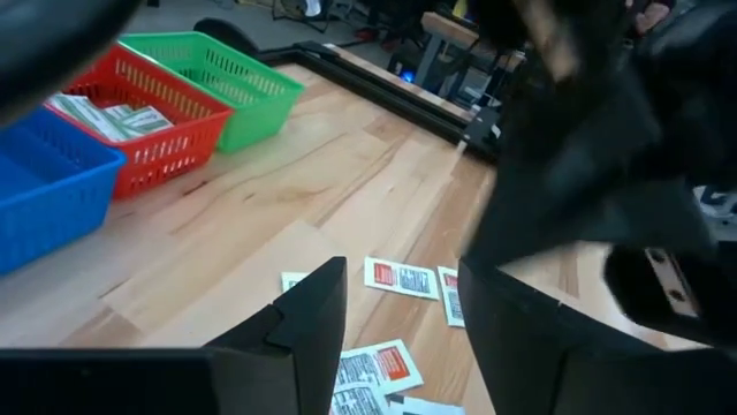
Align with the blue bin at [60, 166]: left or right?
left
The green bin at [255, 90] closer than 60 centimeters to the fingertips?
yes
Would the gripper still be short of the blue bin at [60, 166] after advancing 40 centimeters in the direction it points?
no
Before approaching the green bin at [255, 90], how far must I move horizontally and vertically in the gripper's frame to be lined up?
left: 14.2 centimeters, then up: 4.0 centimeters
